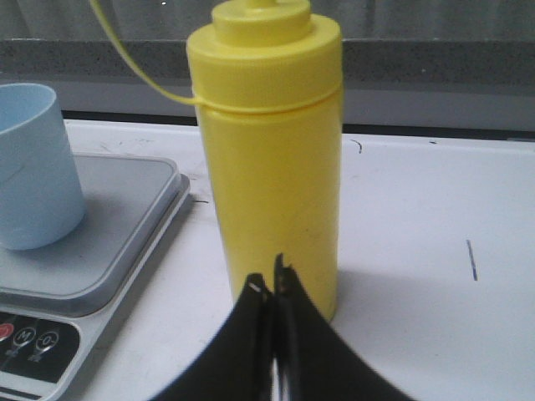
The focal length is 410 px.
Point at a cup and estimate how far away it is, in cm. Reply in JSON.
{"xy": [42, 196], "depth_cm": 23.6}
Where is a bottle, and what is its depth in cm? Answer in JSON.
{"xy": [264, 62], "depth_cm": 14.1}
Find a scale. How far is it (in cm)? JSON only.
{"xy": [63, 288], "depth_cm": 23.3}
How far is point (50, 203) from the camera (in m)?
0.242
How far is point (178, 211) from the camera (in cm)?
34.2
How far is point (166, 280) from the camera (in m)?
0.279
